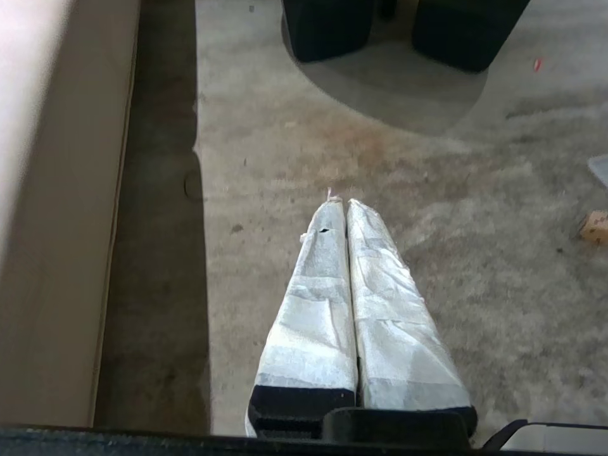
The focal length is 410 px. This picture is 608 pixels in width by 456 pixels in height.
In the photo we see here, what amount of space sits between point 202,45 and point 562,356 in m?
1.256

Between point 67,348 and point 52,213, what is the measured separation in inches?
6.28

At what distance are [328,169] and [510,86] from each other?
0.624 meters

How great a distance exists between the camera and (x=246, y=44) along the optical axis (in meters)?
1.290

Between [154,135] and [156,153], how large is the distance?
69mm

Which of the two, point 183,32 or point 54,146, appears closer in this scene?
point 54,146

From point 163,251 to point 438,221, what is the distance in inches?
23.45

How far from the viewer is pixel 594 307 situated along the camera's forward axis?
78.1 centimetres

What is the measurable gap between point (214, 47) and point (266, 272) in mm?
825

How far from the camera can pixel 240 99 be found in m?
1.137

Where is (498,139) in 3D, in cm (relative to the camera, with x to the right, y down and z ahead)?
(49.9, -22.8, 104.6)

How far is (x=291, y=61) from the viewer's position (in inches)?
48.70

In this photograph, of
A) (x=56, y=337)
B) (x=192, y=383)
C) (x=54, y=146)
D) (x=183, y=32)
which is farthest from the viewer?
(x=183, y=32)

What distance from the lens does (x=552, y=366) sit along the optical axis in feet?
2.358

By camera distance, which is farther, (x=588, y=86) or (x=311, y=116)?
(x=588, y=86)

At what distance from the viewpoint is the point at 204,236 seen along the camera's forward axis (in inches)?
34.56

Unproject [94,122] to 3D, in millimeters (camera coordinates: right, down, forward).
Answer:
(-335, -169, 656)

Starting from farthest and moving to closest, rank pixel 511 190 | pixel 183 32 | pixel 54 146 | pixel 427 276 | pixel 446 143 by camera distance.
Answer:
pixel 183 32
pixel 446 143
pixel 511 190
pixel 427 276
pixel 54 146

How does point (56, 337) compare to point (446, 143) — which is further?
point (446, 143)

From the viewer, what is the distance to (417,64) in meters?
1.230

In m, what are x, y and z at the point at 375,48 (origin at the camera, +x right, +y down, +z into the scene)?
(0.223, -0.558, 1.276)

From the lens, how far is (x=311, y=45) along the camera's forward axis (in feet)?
3.871

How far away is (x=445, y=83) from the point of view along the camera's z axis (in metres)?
1.179
